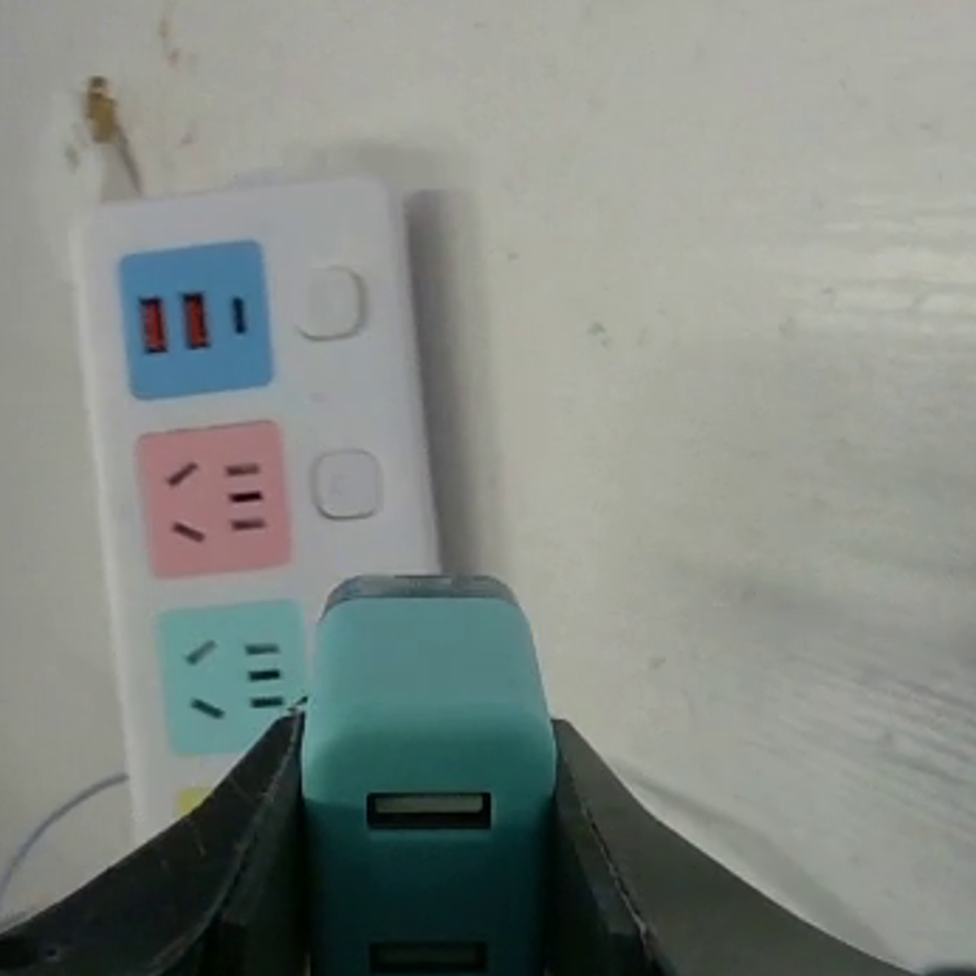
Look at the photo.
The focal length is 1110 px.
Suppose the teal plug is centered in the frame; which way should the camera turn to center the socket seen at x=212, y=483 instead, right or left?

left

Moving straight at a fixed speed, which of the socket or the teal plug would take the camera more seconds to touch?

the socket

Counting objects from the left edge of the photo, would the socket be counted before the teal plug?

yes

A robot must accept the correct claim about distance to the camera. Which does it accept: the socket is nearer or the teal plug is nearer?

the teal plug is nearer

